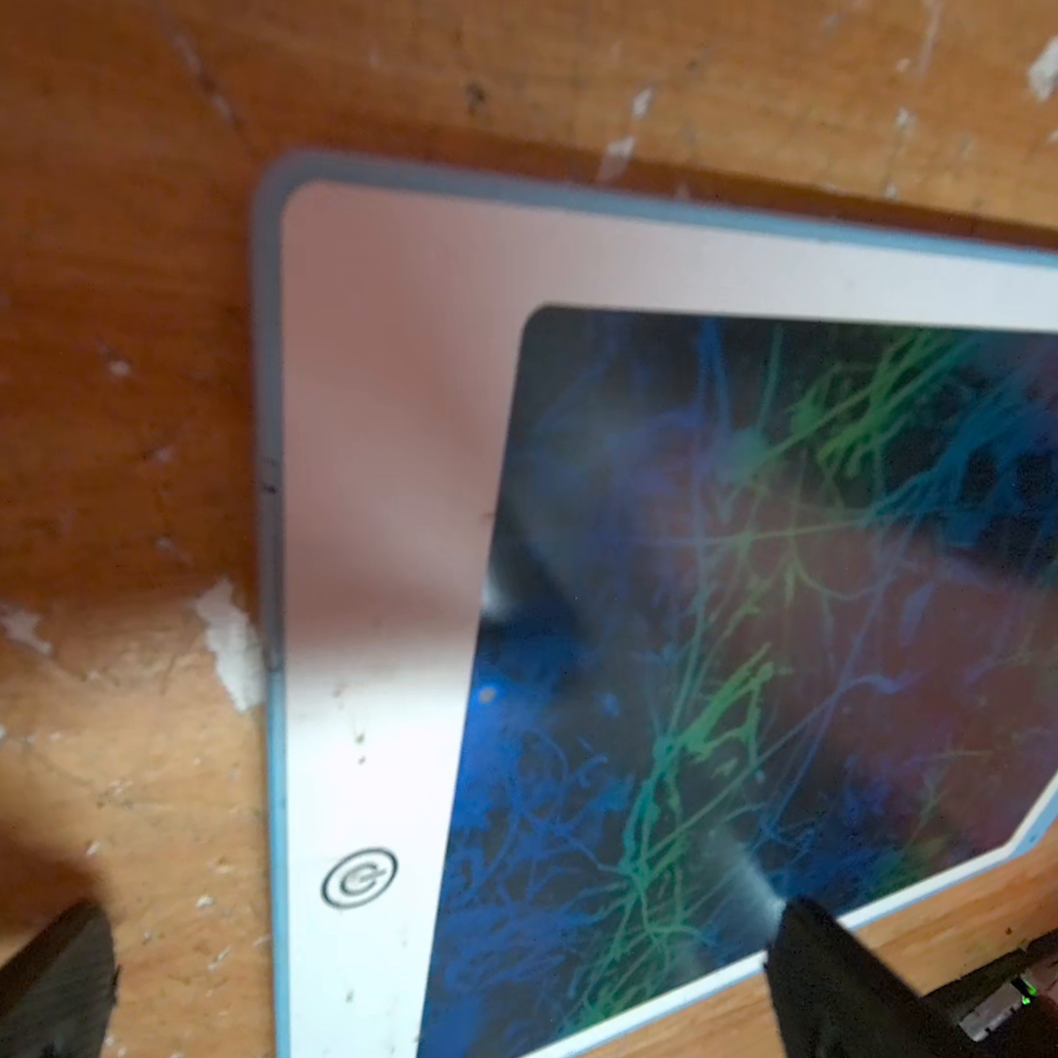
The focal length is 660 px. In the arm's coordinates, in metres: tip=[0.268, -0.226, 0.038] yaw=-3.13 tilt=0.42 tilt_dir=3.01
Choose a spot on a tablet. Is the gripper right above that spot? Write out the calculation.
Tablet: pixel (747, 517)
Spot straight below the gripper: (392, 836)
Offset right in the picture: about 0.063 m
Offset up in the picture: about 0.044 m
Picture right, in the arm's axes = (cos(yaw), sin(yaw)) = (cos(-3.13), sin(-3.13)) = (-1.000, -0.012)
Picture up, in the arm's axes = (-sin(yaw), cos(yaw)) = (0.012, -1.000)
Move = offset right * picture right + offset up * picture up = 0.063 * (-1.000, -0.012) + 0.044 * (0.012, -1.000) = (-0.062, -0.045) m
Goal = tip + move = (0.268, -0.226) + (-0.062, -0.045) = (0.206, -0.271) m
Length of the move = sqrt((-0.062)^2 + (-0.045)^2) = 0.077 m
Lined up (within 0.02 m)? 0.077 >= 0.02, so no
